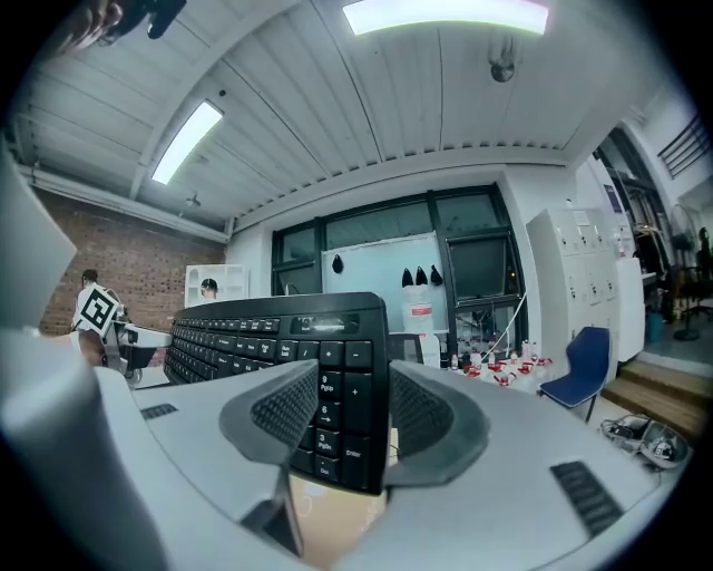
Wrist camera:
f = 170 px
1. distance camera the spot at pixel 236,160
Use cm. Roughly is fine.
148 cm.
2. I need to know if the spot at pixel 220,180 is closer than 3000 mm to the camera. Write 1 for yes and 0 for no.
1
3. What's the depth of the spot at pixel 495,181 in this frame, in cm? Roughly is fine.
166 cm.
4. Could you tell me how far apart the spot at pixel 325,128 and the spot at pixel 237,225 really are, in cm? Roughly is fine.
238 cm.
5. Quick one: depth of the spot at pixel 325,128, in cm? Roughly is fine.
133 cm.
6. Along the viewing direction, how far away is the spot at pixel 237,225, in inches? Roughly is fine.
106 in.
